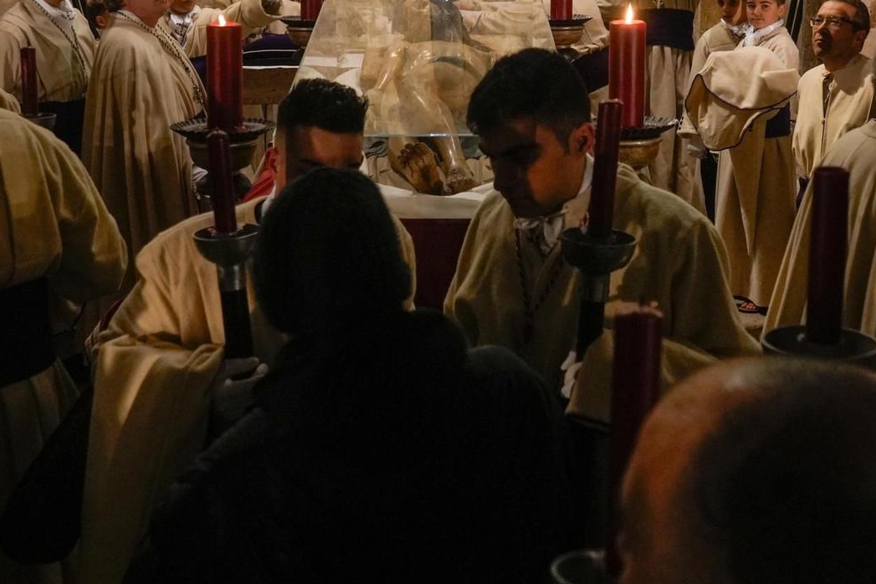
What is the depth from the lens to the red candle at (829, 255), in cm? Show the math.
Edge pixels: (831, 166), (823, 345)
Real span across the line of sight ≈ 21.2 cm
Span in pixels = √((831 - 823)² + (345 - 166)²) = 179 px
Focal length ≈ 1280 px
Depth = focal length · real span / span in pixels = 1280 · 21.2 / 179 = 151.6 cm
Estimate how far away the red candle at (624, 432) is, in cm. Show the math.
Edge pixels: (628, 310), (618, 576)
Real span across the line of sight ≈ 23.7 cm
Span in pixels = √((628 - 618)² + (576 - 310)²) = 266 px
Depth = focal length · real span / span in pixels = 1280 · 23.7 / 266 = 114.0 cm
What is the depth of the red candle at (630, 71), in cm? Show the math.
Edge pixels: (627, 14), (627, 129)
Real span across the line of sight ≈ 23.0 cm
Span in pixels = 129 - 14 = 115 px
Depth = focal length · real span / span in pixels = 1280 · 23.0 / 115 = 256.0 cm
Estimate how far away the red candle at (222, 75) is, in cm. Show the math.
Edge pixels: (224, 16), (225, 132)
Real span across the line of sight ≈ 22.8 cm
Span in pixels = √((225 - 224)² + (132 - 16)²) = 116 px
Depth = focal length · real span / span in pixels = 1280 · 22.8 / 116 = 251.6 cm
